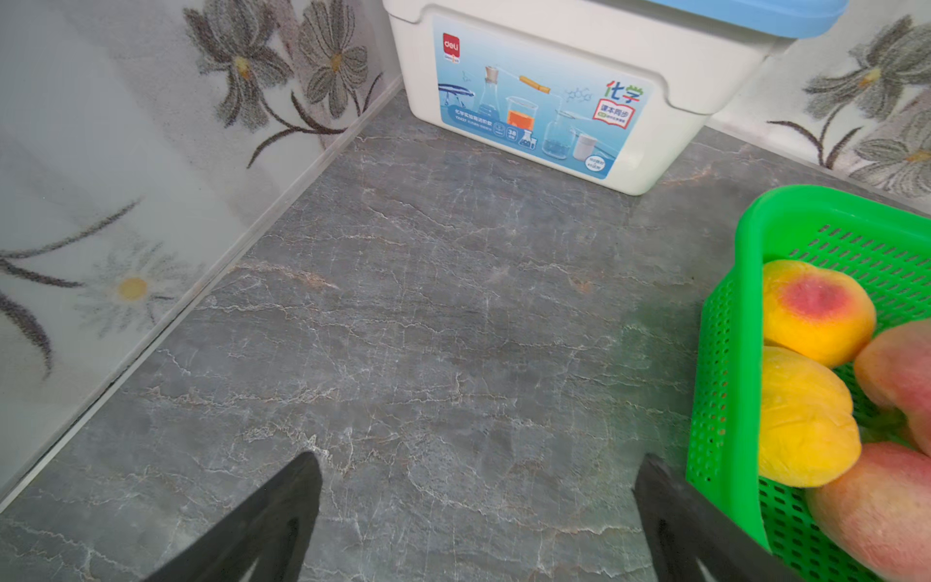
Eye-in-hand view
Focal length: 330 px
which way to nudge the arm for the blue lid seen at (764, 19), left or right right
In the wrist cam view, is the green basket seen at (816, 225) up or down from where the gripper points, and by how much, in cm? up 2.0
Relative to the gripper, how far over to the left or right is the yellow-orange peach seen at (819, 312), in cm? right 22.5
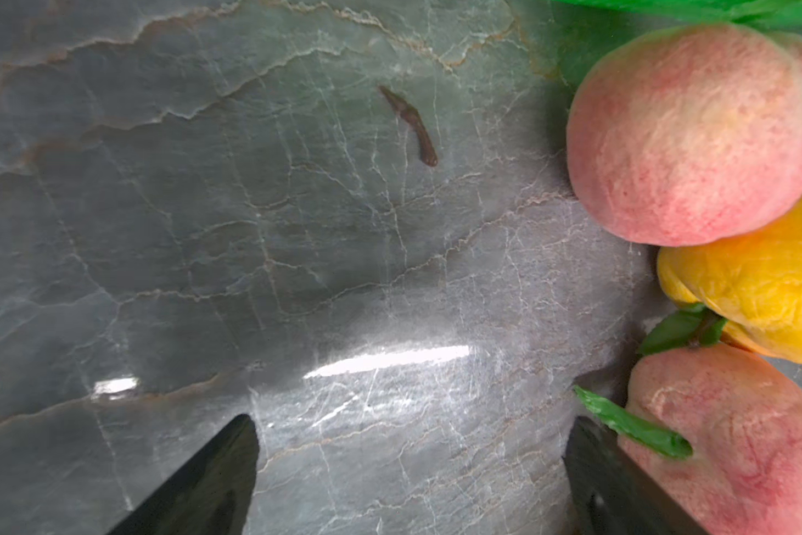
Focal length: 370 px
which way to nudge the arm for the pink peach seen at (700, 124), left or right right
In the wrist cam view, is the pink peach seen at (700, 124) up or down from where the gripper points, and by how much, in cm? up 6.5
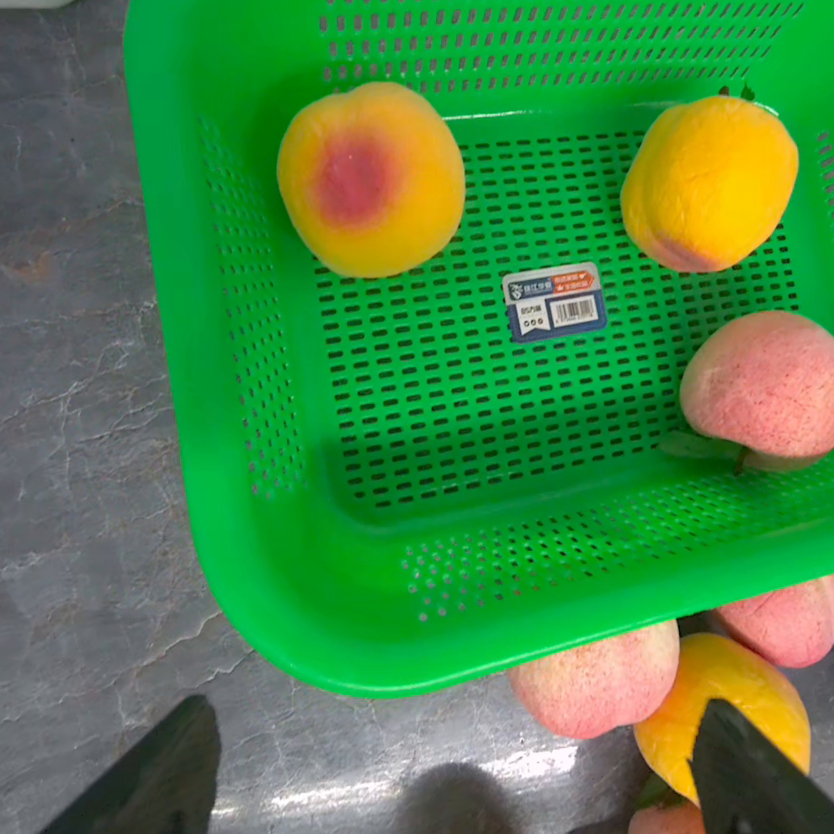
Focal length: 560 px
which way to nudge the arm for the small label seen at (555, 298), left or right right
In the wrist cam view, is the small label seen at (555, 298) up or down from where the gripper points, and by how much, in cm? up 0.2
